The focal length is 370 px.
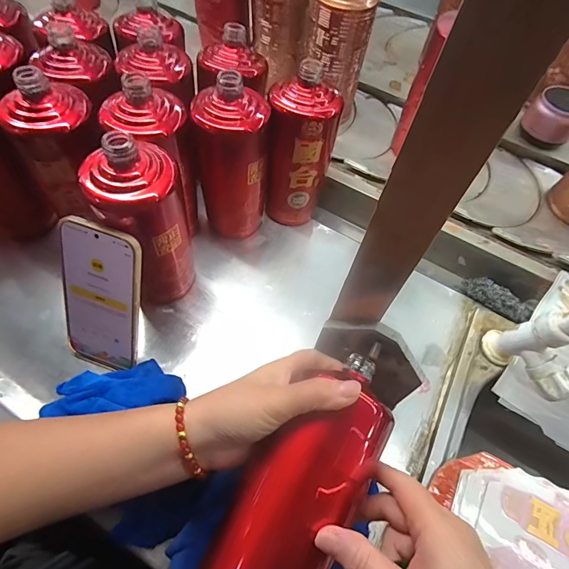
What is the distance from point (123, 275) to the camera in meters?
0.327

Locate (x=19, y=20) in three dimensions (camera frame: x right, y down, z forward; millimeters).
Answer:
(-314, -314, 435)

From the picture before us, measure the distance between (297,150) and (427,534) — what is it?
36.0 cm

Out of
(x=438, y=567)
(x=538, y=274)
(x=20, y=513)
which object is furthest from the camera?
(x=538, y=274)

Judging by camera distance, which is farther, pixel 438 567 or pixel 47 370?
pixel 47 370

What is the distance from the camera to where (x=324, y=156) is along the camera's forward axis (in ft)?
1.422

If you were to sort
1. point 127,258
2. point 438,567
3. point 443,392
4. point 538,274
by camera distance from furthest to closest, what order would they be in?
point 538,274 → point 443,392 → point 127,258 → point 438,567

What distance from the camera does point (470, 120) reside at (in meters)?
0.160

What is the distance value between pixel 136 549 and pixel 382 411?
0.241m

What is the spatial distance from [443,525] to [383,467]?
2.11 inches

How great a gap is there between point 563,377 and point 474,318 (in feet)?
0.362

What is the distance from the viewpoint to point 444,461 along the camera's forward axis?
14.46 inches

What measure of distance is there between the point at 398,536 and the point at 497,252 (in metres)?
0.357

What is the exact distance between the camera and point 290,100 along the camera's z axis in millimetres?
397

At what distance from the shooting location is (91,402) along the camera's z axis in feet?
1.136

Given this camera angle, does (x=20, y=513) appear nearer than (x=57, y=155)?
Yes

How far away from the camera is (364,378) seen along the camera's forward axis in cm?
30.5

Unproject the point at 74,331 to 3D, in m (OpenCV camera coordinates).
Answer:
(-0.218, 0.049, 0.381)

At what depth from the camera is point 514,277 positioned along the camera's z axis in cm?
47.2

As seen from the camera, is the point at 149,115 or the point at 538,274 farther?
the point at 538,274

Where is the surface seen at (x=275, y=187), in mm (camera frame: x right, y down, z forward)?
(-12, -127, 479)

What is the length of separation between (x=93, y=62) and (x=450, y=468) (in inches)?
22.09

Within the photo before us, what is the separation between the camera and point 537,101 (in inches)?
20.82
